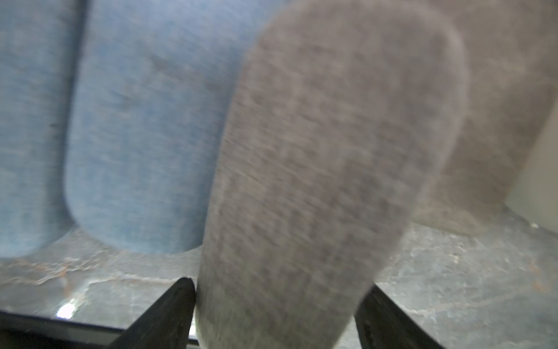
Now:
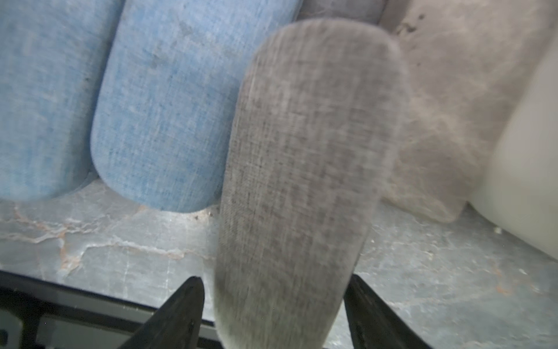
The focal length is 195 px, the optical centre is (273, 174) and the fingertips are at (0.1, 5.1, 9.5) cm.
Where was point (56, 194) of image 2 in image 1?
[44, 246]
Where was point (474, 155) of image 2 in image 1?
[510, 155]
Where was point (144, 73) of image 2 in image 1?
[114, 117]
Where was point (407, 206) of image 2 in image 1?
[429, 222]
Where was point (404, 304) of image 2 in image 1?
[428, 311]
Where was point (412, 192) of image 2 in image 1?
[434, 205]
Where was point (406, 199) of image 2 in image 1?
[427, 214]
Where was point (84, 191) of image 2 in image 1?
[77, 231]
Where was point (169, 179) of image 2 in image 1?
[156, 226]
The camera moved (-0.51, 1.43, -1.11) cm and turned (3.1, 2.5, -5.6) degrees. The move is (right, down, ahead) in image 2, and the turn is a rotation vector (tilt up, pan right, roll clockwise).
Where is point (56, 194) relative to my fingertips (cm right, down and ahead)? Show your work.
Match in image 1: (44, 246)
Lens distortion: small
Corrected for the turn = (44, 246) rotated by (-3.1, -2.5, 5.6) degrees = (11, 238)
Parallax in x = 11 - 56 = -45 px
Pixels from centre = 11 - 273 = -262 px
Depth = (focal length * move right - pixels from centre * move ahead) / parallax = (195 * (-0.51) - (-262) * (-1.11)) / (-45) = (-99.45 - 290.82) / (-45) = -390.27 / (-45) = 8.7 cm
Right of the camera = (x - centre x) * depth / focal length = (56 - 273) * 8.7 / 195 = -9.7 cm
Down from the camera = (y - centre y) * depth / focal length = (194 - 174) * 8.7 / 195 = 0.9 cm
From the fingertips = (right, down, depth) - fingertips = (-9.7, 0.9, 8.7) - (0.1, 5.1, 9.5) = (-9.8, -4.2, -0.8) cm
Between the fingers? no
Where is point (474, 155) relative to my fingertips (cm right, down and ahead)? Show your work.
Match in image 1: (510, 155)
Lens distortion: small
Corrected for the turn = (510, 155) rotated by (-3.1, -2.5, 5.6) degrees = (490, 188)
Parallax in y = 188 - 155 = 33 px
Pixels from centre = 188 - 174 = 14 px
Depth = (focal length * move down - pixels from centre * move ahead) / parallax = (195 * 1.43 - 14 * (-1.11)) / 33 = (278.85 - (-15.54)) / 33 = 294.39 / 33 = 8.9 cm
Right of the camera = (x - centre x) * depth / focal length = (474 - 273) * 8.9 / 195 = 9.2 cm
Down from the camera = (y - centre y) * depth / focal length = (155 - 174) * 8.9 / 195 = -0.9 cm
From the fingertips = (right, down, depth) - fingertips = (9.2, -0.9, 8.9) - (0.1, 5.1, 9.5) = (9.1, -6.0, -0.6) cm
Between the fingers? no
